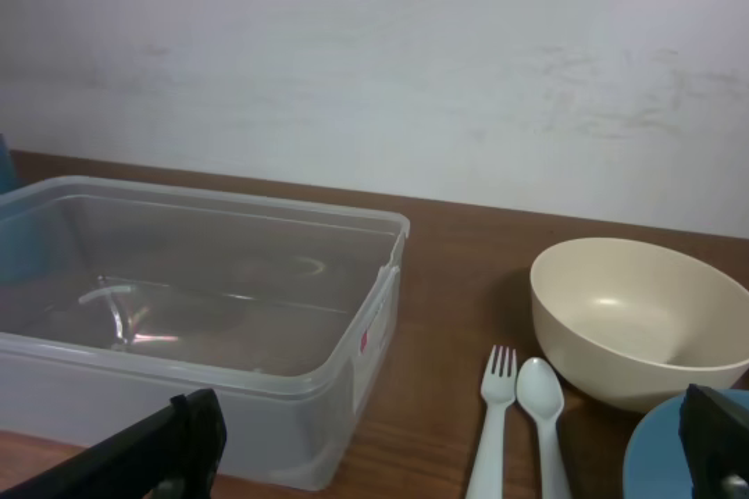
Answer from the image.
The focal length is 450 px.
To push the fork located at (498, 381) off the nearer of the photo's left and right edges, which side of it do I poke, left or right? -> left
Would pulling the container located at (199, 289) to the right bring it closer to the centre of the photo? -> yes
